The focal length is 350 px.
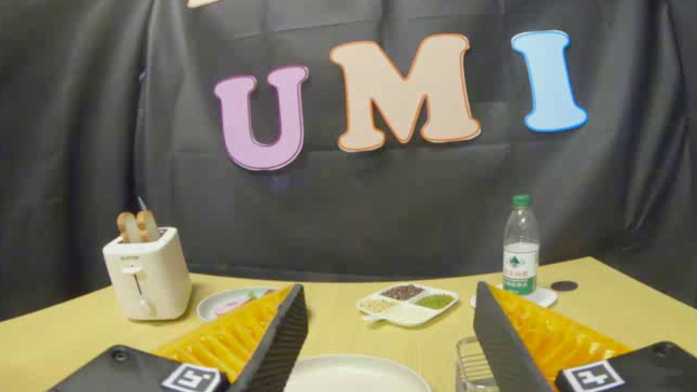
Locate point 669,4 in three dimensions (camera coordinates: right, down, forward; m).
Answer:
(0.889, -0.594, 0.524)

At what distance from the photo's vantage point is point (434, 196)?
795mm

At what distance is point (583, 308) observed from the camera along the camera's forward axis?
0.474m

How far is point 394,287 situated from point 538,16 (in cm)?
82.2

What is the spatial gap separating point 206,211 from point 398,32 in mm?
729

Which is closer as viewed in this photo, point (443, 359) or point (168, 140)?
point (443, 359)

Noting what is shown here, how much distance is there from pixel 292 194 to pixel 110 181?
0.609 meters

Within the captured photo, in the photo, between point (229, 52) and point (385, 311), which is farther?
point (229, 52)

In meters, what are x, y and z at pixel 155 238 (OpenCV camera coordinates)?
(-0.377, 0.104, 0.614)

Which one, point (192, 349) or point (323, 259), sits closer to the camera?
point (192, 349)

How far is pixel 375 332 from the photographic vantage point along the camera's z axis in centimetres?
53.4

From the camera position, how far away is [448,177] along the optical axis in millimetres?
782

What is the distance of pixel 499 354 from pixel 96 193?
1.150 meters

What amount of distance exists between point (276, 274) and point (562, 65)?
94.8 cm

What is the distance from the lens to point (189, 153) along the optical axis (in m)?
0.908

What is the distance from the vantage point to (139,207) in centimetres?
98.5

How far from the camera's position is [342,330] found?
1.811 feet

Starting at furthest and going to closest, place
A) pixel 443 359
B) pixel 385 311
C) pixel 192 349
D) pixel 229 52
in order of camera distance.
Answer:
1. pixel 229 52
2. pixel 385 311
3. pixel 443 359
4. pixel 192 349

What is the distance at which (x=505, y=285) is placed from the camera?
22.16 inches

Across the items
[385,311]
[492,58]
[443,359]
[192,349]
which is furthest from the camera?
[492,58]

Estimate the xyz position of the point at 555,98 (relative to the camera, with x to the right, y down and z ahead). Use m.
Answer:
(0.487, -0.257, 0.702)

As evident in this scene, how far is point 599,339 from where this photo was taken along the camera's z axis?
0.273 ft

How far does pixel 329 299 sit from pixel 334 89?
54.4 cm
